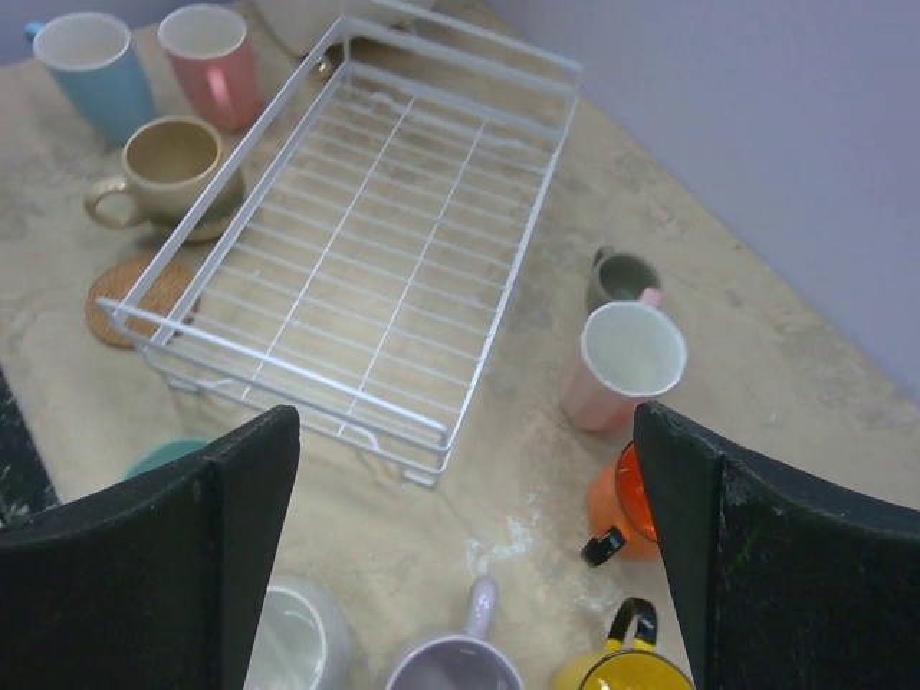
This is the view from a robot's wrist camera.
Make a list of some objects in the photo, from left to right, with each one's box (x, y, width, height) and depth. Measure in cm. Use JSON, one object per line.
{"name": "blue mug", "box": [24, 12, 133, 133], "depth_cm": 56.6}
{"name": "round cork coaster", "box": [85, 256, 113, 92], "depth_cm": 53.6}
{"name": "yellow mug", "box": [85, 116, 161, 126], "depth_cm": 54.0}
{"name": "white wire rack", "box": [99, 0, 480, 486], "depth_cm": 56.2}
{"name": "pink mug", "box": [158, 4, 102, 128], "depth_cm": 59.7}
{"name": "white mug", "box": [244, 576, 107, 114], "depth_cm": 41.5}
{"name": "purple mug", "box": [385, 576, 140, 114], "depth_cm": 39.7}
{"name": "pink mug", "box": [561, 288, 126, 143], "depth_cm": 47.5}
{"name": "orange mug", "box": [581, 441, 77, 125], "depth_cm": 40.6}

